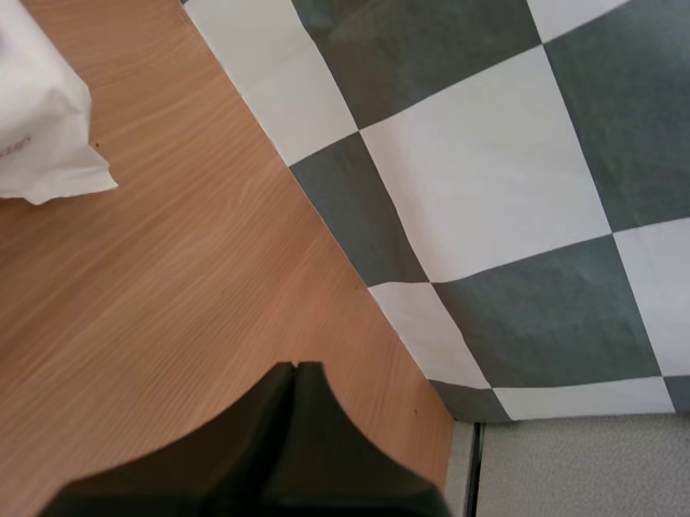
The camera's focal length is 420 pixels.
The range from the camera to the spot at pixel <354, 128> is 35 centimetres.
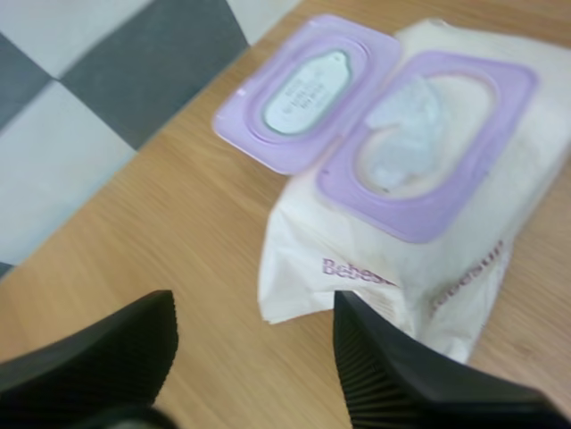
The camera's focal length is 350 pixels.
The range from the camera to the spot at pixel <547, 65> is 16 centimetres.
